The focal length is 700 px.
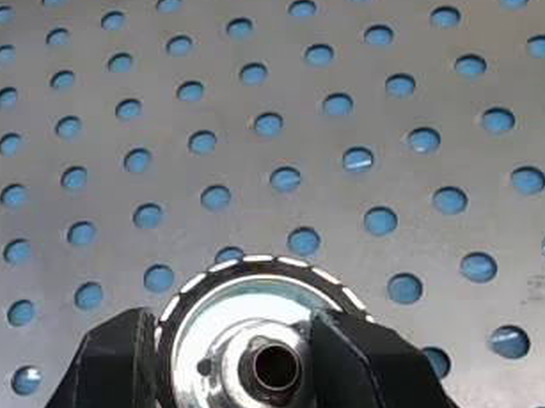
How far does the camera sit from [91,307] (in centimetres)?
14.7

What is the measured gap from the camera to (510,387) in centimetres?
13.4

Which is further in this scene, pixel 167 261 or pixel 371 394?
pixel 167 261

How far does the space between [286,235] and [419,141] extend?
37 millimetres

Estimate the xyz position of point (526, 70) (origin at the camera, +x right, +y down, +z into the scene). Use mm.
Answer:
(56, -29, 170)

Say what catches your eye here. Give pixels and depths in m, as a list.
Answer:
- metal rollers [226,401]: 0.098 m

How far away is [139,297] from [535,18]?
113 mm

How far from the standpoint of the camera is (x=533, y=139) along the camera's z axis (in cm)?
16.1

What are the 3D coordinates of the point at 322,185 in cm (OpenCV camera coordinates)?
(1.0, -0.4, 15.9)

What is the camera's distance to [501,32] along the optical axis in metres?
0.176

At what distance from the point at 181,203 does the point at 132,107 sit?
0.032 metres

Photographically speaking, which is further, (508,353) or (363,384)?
(508,353)

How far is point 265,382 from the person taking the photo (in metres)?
0.099

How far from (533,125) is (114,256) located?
3.75 inches

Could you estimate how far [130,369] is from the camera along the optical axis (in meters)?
0.076

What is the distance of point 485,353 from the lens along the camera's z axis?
0.137m

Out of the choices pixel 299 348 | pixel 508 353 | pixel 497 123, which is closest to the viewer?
pixel 299 348

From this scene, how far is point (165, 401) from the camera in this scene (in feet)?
0.317
